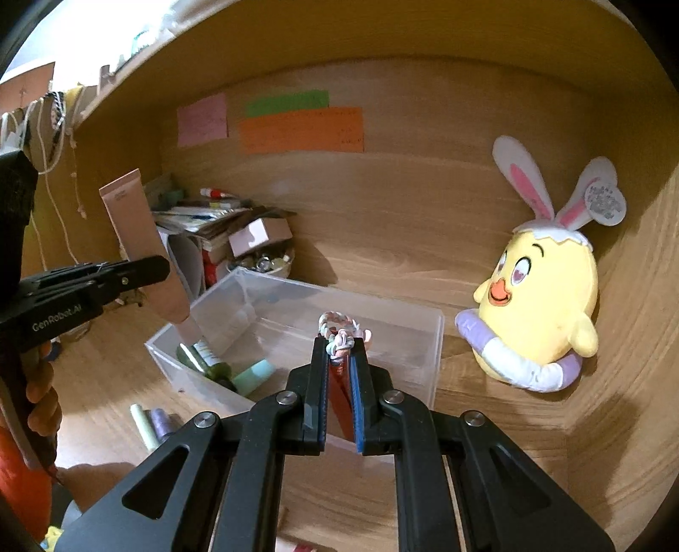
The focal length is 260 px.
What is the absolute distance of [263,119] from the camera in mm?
340

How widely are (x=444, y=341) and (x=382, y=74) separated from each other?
0.356 metres

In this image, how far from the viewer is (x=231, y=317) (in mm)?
324

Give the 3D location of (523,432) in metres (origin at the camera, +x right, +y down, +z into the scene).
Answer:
(0.197, 0.157, 0.187)

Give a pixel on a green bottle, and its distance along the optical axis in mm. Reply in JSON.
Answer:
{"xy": [208, 361], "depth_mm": 228}

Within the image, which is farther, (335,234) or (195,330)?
(335,234)

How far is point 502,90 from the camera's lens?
0.200 meters

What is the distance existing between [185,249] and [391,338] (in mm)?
318

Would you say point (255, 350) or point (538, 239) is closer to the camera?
point (538, 239)

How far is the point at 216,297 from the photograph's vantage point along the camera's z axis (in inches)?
11.54

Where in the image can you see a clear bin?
(437, 340)

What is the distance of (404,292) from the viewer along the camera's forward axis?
397mm

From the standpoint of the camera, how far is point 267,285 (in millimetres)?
321

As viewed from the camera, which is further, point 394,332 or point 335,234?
point 335,234

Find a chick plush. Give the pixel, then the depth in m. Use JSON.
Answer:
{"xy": [548, 306], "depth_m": 0.174}

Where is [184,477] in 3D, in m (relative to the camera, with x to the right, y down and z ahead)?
(-0.035, 0.045, 0.041)

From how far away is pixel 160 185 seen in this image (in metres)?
0.431

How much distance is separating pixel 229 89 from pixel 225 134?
8.5cm

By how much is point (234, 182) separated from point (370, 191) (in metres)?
0.245

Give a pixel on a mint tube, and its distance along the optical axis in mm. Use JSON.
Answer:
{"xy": [255, 376], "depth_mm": 257}

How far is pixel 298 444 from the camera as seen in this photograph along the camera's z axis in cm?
6.2
